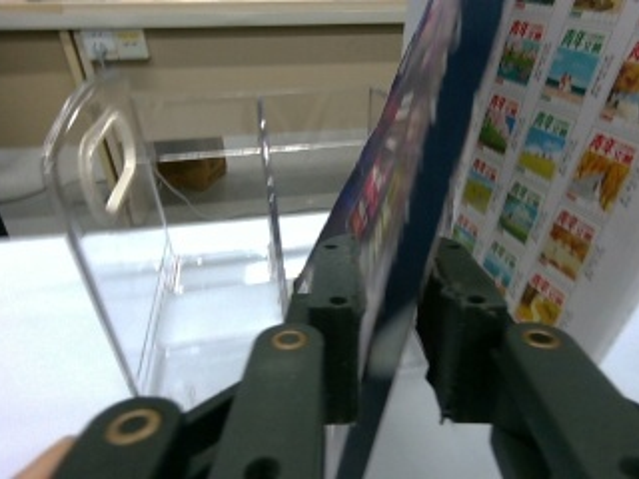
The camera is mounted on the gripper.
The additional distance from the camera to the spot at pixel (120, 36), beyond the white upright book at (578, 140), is 113.2 cm.
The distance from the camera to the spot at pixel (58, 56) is 133.4 cm.
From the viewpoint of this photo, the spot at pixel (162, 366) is 25.9 cm away.
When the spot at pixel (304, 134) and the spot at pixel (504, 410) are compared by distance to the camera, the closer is the spot at pixel (504, 410).
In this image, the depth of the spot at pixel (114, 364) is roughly 26.7 cm.
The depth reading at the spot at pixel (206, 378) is 25.0 cm.
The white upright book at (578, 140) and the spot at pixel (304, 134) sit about 17.7 cm from each other.
